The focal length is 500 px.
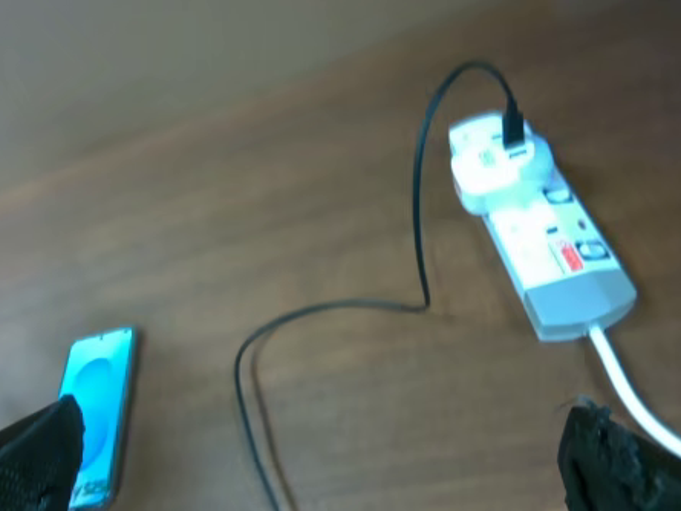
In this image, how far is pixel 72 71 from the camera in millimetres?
550

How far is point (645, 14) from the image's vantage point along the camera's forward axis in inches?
19.76

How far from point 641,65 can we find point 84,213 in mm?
602

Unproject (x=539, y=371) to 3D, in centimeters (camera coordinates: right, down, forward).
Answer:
(12.8, 7.5, 32.6)

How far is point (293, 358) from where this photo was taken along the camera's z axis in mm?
381

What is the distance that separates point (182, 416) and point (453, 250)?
247 millimetres

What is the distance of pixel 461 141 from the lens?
433mm

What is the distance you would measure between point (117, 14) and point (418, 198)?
378 millimetres

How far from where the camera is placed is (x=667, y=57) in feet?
1.50

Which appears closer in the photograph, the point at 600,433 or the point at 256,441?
the point at 600,433

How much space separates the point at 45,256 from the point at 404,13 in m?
0.50

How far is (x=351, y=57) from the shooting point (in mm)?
602

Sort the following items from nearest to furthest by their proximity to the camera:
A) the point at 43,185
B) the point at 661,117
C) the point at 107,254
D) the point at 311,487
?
the point at 311,487, the point at 661,117, the point at 107,254, the point at 43,185

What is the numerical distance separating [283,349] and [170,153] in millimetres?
326

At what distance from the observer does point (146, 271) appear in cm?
48.2

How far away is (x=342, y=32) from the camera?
1.910 ft

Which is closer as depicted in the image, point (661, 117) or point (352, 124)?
point (661, 117)

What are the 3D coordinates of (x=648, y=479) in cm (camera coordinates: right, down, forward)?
(4.4, 3.2, 7.3)

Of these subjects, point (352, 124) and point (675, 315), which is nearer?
point (675, 315)

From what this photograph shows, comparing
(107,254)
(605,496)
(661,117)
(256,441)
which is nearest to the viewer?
(605,496)

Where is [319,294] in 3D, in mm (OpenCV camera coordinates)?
(-18, 32, 409)

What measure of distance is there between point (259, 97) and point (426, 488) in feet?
1.58

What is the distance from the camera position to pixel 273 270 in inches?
17.25
